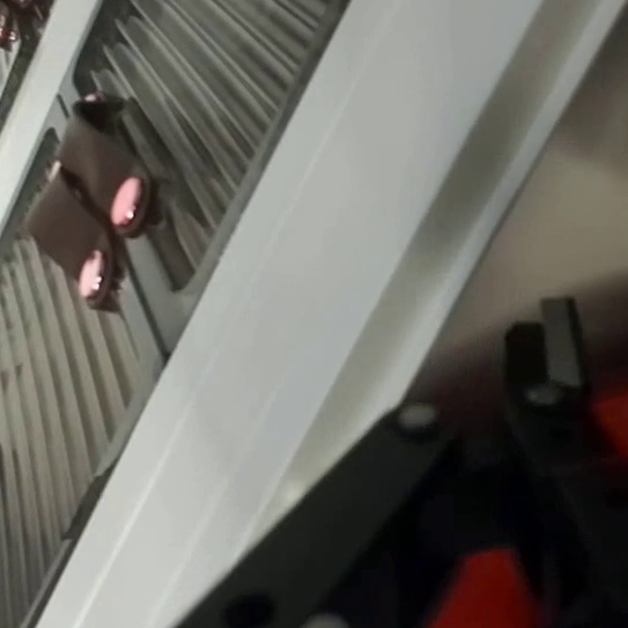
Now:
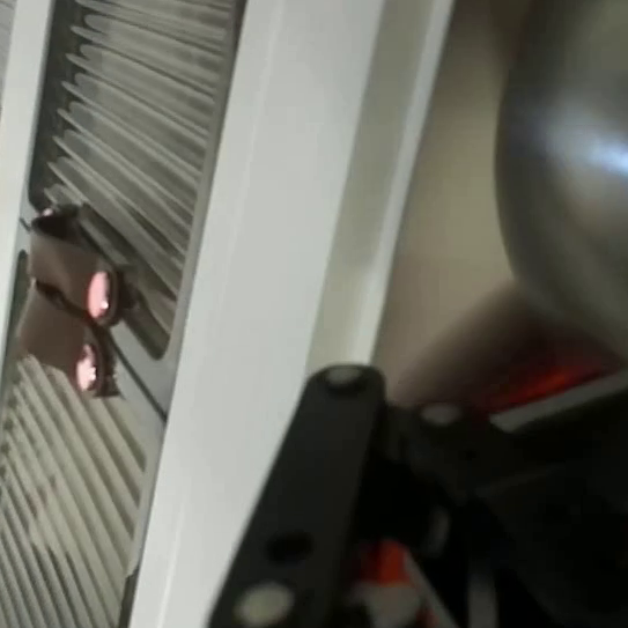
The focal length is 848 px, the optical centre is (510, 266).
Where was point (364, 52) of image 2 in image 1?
[513, 29]
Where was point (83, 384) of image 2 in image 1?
[84, 290]
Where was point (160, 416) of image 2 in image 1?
[161, 354]
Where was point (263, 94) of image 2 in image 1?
[375, 42]
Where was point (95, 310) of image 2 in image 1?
[117, 217]
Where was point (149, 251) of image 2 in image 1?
[190, 167]
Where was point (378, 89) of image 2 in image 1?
[517, 75]
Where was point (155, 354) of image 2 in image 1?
[173, 285]
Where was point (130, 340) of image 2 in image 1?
[147, 260]
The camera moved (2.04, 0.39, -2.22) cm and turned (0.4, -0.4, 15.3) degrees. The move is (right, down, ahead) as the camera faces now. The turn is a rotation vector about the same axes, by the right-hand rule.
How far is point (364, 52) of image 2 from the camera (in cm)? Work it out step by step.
Same point in image 1: (513, 29)
Lens distortion: small
With the camera's turn undone = (513, 29) rotated by (-0.4, 0.4, -15.3) degrees = (457, 42)
Disparity in x = 457 - 364 = 93 px
Pixels from centre = 457 - 510 = -53 px
Depth = (focal length × move right - pixels from centre × move ahead) / disparity = (848 × 2.04 - (-53) × (-2.22)) / 93 = (1729.92 - 117.66) / 93 = 1612.26 / 93 = 17.3 cm
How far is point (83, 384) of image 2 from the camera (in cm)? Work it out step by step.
Same point in image 1: (84, 290)
Lens distortion: small
With the camera's turn undone = (84, 290) rotated by (-0.4, 0.4, -15.3) degrees = (113, 406)
Disparity in x = 113 - 83 = 30 px
Pixels from centre = 113 - 510 = -397 px
Depth = (focal length × move right - pixels from centre × move ahead) / disparity = (848 × 2.04 - (-397) × (-2.22)) / 30 = (1729.92 - 881.34) / 30 = 848.58 / 30 = 28.3 cm
